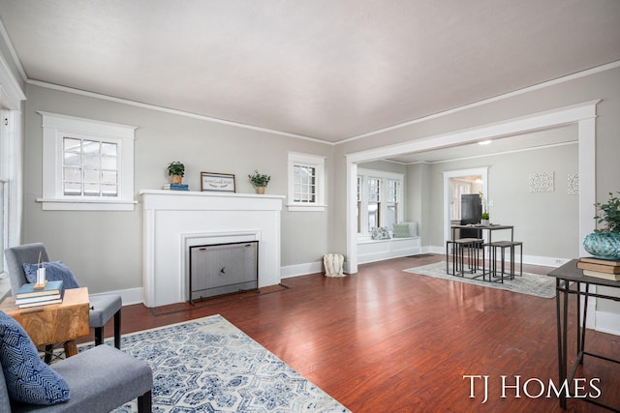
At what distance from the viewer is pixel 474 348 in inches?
106

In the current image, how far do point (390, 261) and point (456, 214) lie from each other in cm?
401

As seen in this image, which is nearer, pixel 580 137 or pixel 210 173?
pixel 580 137

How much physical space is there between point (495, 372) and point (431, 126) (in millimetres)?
3280

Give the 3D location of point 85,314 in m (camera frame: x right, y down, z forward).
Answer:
(-1.31, 0.63, 1.78)

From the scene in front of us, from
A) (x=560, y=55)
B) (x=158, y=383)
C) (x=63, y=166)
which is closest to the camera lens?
(x=158, y=383)

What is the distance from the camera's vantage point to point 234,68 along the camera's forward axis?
121 inches

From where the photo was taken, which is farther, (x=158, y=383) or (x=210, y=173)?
(x=210, y=173)

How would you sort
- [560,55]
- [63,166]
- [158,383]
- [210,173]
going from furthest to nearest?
[210,173], [63,166], [560,55], [158,383]

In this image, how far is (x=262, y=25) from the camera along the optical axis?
236cm

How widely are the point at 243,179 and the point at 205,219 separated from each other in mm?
1016

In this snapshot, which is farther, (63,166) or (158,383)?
(63,166)

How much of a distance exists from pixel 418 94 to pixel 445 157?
15.3 ft

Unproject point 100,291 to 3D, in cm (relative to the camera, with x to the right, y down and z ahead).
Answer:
(-259, 105, 378)

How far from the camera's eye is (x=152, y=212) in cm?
385

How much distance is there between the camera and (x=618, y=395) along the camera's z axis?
2008 millimetres

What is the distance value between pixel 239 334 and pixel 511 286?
423 centimetres

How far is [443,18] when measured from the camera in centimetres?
226

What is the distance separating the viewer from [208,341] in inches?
111

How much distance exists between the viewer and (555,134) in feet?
18.5

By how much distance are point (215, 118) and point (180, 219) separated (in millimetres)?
1655

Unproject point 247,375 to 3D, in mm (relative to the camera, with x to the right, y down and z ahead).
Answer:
(-462, 1254, 2262)

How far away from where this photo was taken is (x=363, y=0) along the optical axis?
2.06m
